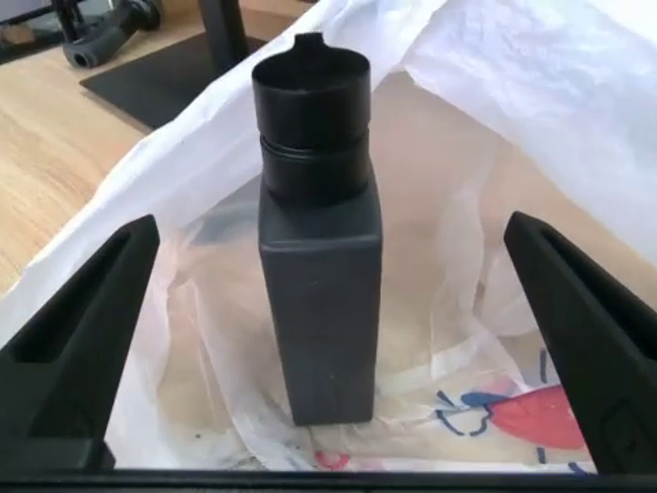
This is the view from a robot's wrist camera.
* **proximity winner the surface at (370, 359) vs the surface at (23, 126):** The surface at (370, 359).
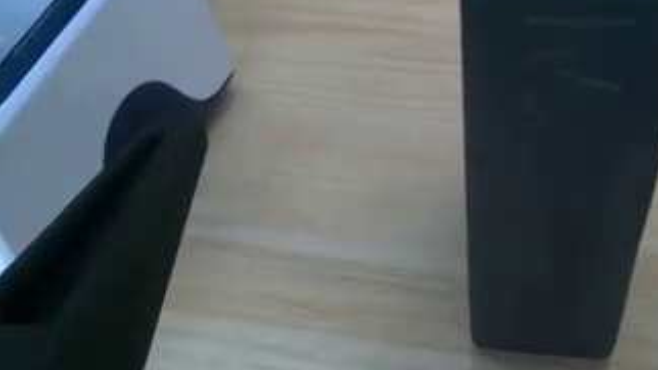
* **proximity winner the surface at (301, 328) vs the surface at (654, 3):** The surface at (654, 3).
